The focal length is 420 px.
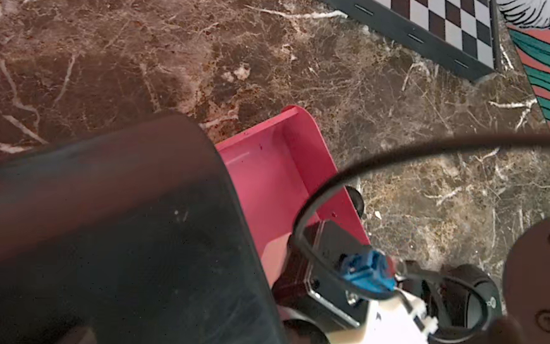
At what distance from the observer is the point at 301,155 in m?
0.34

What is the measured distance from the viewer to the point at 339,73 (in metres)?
0.41

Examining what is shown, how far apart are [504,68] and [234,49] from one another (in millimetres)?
412

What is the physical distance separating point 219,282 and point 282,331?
0.03 meters

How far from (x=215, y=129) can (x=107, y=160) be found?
0.720ft

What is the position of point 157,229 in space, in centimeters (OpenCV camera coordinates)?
(-3.1, 1.4, 11.9)

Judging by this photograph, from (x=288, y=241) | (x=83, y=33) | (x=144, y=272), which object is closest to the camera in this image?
(x=144, y=272)

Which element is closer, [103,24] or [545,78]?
[103,24]

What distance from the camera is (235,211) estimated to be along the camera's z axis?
131mm

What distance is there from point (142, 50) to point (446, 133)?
34.1 cm

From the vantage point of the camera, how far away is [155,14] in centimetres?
32.8

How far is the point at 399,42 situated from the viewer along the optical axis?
45.6cm

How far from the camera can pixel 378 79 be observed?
43.9 cm

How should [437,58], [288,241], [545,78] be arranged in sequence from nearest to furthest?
[288,241] < [437,58] < [545,78]

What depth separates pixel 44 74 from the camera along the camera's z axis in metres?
0.28

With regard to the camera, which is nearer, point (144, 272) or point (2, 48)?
point (144, 272)

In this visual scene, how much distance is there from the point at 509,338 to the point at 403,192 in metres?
0.35

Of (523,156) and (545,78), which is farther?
(545,78)

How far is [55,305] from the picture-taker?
4.18 inches

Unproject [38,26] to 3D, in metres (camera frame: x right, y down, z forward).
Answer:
(-0.161, -0.094, 0.285)

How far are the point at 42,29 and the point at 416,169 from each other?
0.36 meters

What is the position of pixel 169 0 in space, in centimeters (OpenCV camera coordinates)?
(-8.6, -13.2, 33.5)

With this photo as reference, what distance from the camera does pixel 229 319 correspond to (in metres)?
0.12
